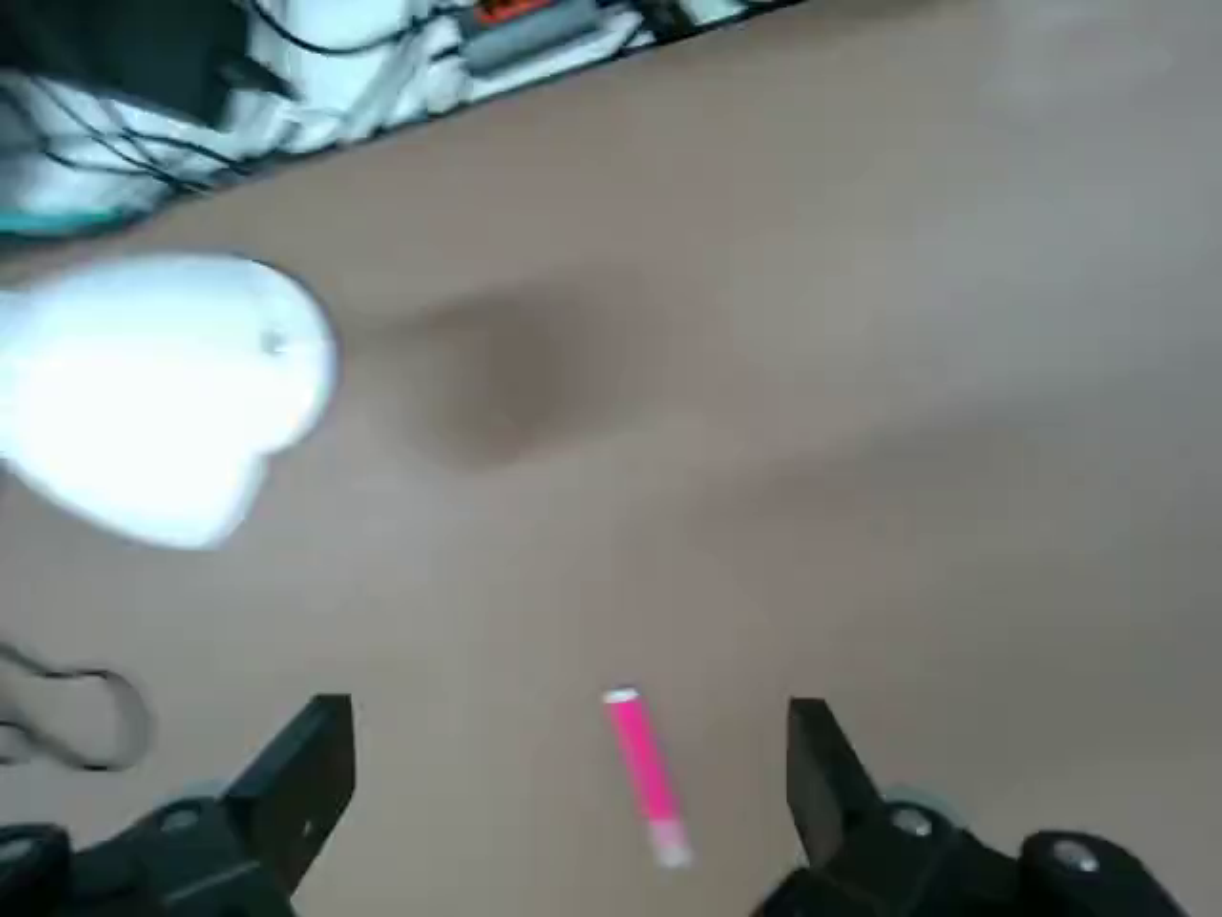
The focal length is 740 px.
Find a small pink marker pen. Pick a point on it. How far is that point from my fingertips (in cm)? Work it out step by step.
Where the fingertips would meet: pixel (575, 709), depth ≈ 15.6 cm
Small pink marker pen: pixel (646, 778), depth ≈ 53.1 cm
Forward = object depth - fingertip depth = 53.1 - 15.6 = 37.5 cm
Right of the fingertips ≈ 3.1 cm
Down from the fingertips ≈ 17.2 cm
Total distance = √(forward² + right² + down²) = √(37.5² + 3.1² + 17.2²) = 41.4 cm
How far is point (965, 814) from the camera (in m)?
0.527
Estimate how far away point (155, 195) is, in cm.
52.7
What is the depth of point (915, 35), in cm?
50.3
